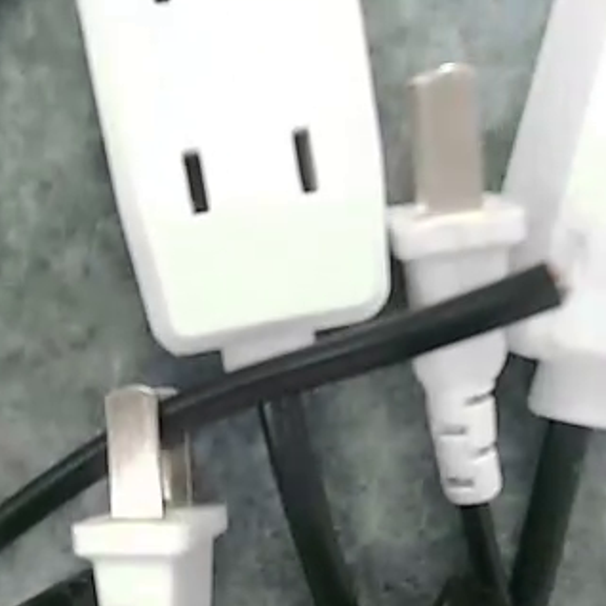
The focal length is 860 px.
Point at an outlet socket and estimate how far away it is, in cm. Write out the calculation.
Position in the image: (223, 143)
Opposite edges: (109, 169), (378, 126)
Span in pixels = √((378 - 109)² + (169 - 126)²) = 272 px
True span ≈ 3.0 cm
Distance from the camera = focal length × true span / span in pixels = 860 × 3.0 / 272 = 9.5 cm
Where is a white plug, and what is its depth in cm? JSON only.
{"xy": [153, 565], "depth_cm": 10.6}
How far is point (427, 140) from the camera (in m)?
0.098
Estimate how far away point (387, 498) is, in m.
0.121
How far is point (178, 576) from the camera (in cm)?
10.7
